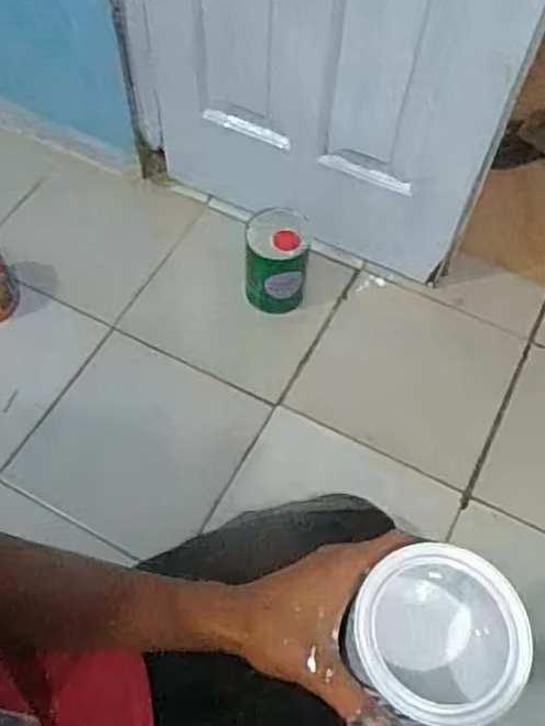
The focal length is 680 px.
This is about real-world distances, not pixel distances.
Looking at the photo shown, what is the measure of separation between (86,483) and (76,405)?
0.416ft

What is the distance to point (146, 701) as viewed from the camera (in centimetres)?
50.0

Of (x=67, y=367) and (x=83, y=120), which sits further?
(x=83, y=120)

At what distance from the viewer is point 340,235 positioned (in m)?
1.174

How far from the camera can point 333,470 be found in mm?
998

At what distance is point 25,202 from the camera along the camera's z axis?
127.3cm

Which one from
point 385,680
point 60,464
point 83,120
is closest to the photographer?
point 385,680

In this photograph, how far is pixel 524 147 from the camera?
4.460 feet

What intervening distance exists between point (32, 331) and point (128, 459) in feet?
0.918

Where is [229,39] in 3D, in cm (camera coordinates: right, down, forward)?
(-8.5, -63.6, 136.8)

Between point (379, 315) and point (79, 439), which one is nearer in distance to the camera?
point (79, 439)

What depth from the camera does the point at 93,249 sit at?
1.210 meters

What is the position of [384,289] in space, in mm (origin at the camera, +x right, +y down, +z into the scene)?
(190, -123, 1167)

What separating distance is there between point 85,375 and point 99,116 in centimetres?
52.4

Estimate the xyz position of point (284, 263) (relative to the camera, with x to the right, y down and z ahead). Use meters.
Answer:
(0.018, -0.150, 1.041)

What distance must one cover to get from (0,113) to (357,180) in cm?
77.8

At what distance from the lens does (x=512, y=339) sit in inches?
43.57

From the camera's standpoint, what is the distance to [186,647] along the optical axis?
456mm

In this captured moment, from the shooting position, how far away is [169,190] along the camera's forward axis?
1.268 metres

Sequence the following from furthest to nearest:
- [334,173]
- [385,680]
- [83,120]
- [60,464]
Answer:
[83,120]
[334,173]
[60,464]
[385,680]

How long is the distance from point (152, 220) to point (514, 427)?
0.708 meters

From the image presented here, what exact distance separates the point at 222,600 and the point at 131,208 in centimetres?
93.3

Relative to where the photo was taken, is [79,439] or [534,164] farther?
[534,164]
